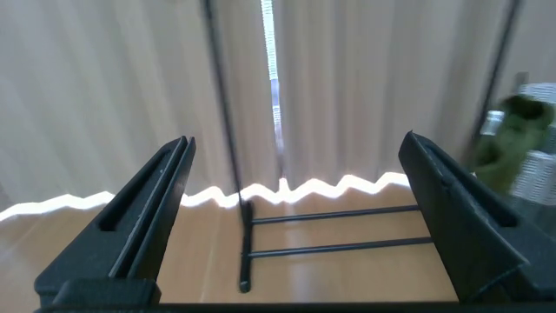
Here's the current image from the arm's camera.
Judging by depth only, is the point at (512, 17) nearer to the viewer than the point at (110, 80)?
yes

is the point at (446, 60) further away than 0.72 m from cam
yes

Compute the norm of the vector from the point at (367, 141) to the point at (446, 60).
Approximately 0.378 m.

